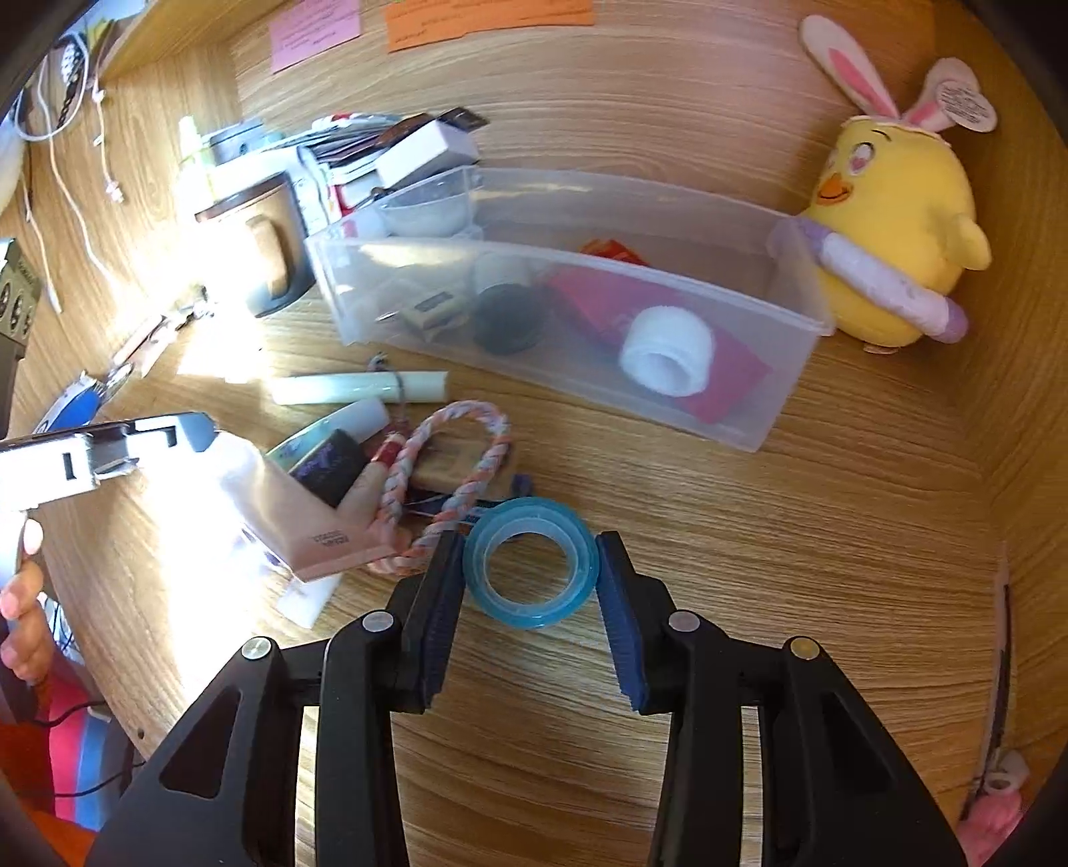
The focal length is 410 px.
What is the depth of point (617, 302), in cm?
14.8
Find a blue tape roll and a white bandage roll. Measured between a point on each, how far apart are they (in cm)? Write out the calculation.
Blue tape roll: pixel (520, 516), depth ≈ 11.5 cm
White bandage roll: pixel (669, 347), depth ≈ 15.2 cm
Offset in the image plane ≈ 8.2 cm
Depth offset = 15.2 − 11.5 = 3.7 cm
Total distance = √(offset in the image plane² + depth offset²) = √(8.2² + 3.7²) = 9.0 cm
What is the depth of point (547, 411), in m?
0.196
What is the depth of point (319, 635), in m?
0.126
